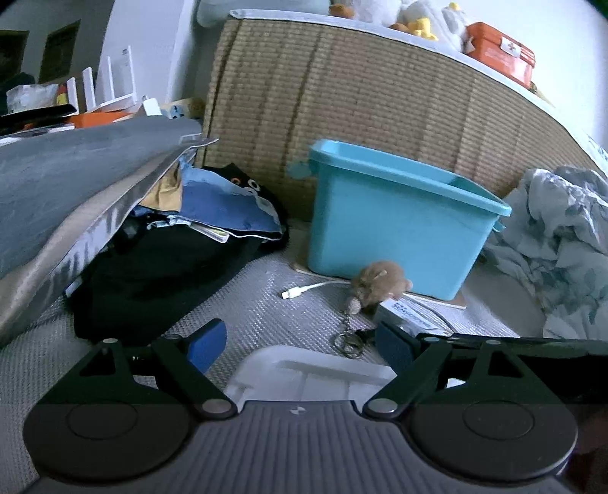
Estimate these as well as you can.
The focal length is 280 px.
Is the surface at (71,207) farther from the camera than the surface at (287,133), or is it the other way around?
The surface at (287,133).
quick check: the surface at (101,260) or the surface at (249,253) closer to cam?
The surface at (101,260).
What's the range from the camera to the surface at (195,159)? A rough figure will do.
Roughly 51 cm.
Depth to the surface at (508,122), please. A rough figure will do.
Roughly 45 cm.
